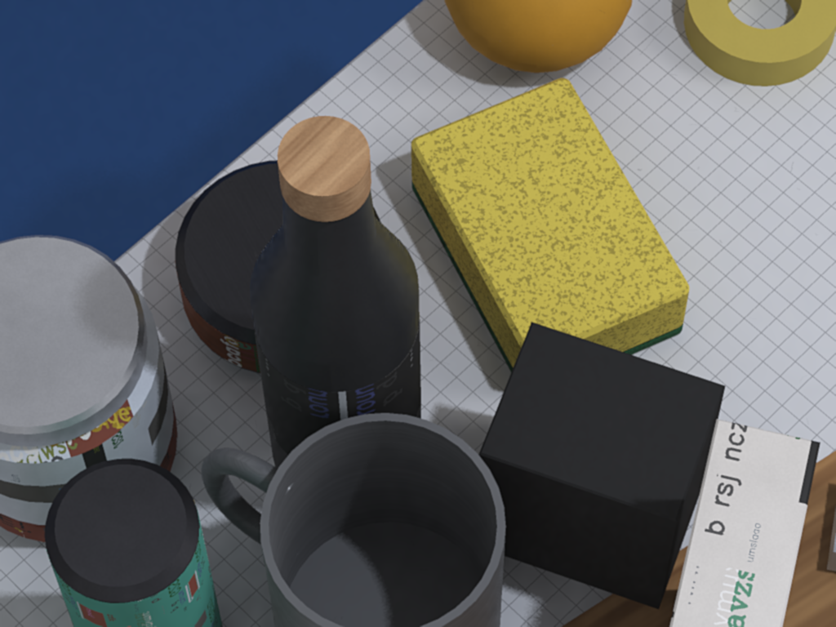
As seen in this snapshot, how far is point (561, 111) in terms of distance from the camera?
109.0 cm

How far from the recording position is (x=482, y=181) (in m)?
1.075

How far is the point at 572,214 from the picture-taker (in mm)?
1068

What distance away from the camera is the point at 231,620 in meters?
1.032

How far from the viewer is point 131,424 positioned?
0.981m

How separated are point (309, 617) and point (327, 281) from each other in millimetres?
119

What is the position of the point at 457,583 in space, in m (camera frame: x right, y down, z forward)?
(0.015, 0.105, 1.033)

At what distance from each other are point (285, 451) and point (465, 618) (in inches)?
4.81

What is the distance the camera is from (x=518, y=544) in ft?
3.366

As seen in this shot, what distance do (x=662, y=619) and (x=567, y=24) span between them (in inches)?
9.69

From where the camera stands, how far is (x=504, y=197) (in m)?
1.072

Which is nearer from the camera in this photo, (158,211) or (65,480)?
(65,480)

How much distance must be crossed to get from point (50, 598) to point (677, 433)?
0.257 metres

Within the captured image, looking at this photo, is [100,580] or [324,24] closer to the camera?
[100,580]

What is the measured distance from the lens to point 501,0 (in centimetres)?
108.7

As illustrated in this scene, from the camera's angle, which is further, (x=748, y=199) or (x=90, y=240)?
(x=90, y=240)

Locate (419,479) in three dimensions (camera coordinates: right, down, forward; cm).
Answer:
(0.0, 6.3, 100.2)

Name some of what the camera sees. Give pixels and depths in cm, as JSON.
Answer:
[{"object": "mug", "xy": [372, 526], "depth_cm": 104.5}, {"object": "box", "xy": [599, 462], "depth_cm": 96.1}]
